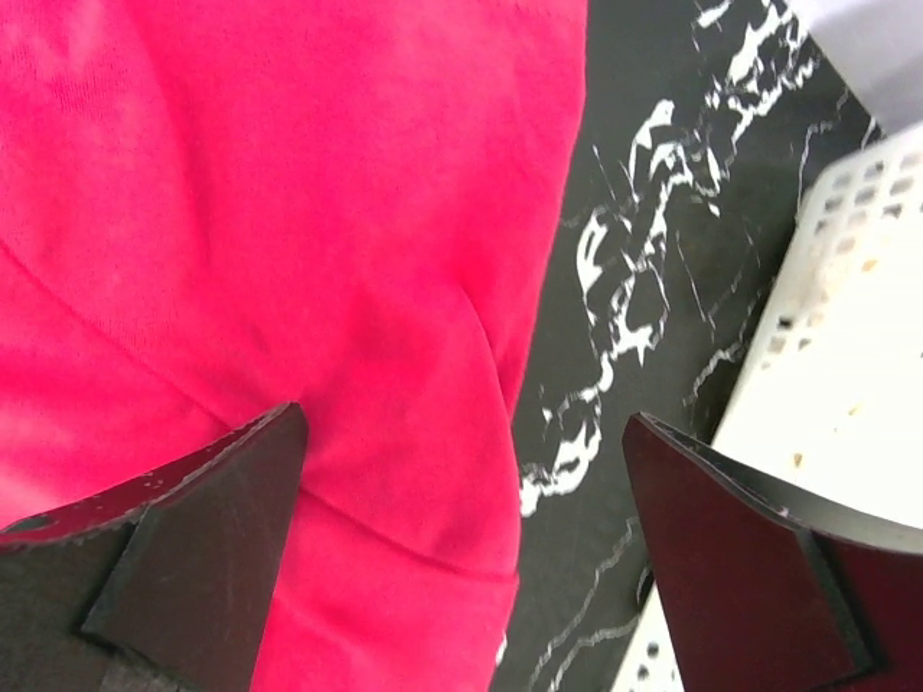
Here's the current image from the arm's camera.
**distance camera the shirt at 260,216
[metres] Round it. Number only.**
0.14

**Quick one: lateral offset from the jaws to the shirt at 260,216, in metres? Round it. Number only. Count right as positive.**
-0.05

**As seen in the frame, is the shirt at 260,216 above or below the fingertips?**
above

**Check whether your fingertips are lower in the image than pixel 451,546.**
no

